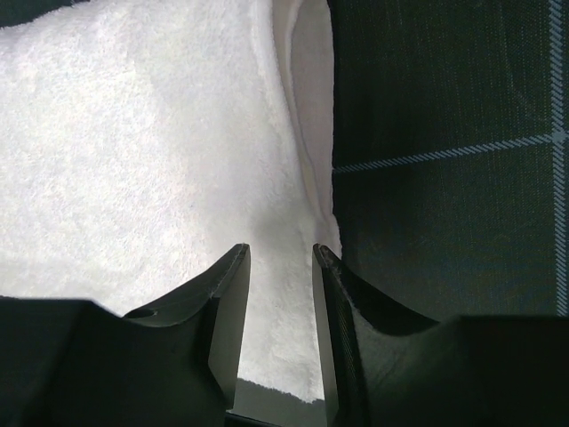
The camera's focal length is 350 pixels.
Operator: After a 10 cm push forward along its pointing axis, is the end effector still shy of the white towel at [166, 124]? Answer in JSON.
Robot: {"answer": false}
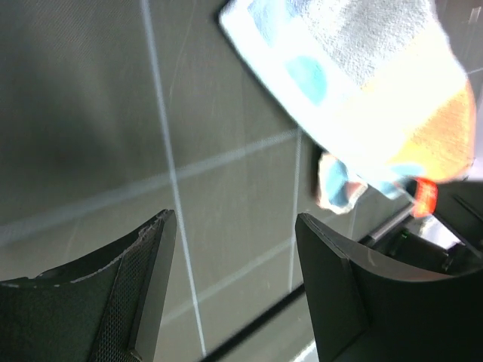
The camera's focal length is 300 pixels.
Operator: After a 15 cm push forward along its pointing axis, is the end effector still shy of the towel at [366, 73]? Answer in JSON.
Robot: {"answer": false}
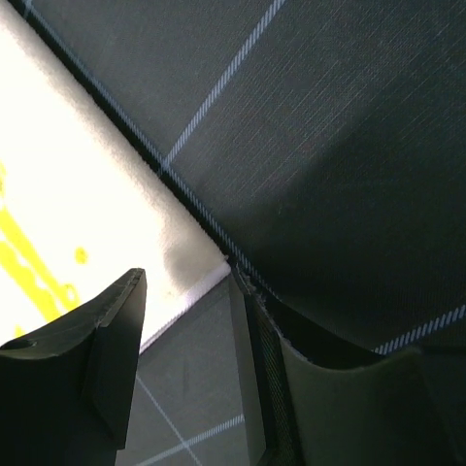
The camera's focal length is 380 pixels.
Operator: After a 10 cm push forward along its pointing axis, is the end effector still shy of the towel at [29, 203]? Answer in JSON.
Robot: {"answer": false}
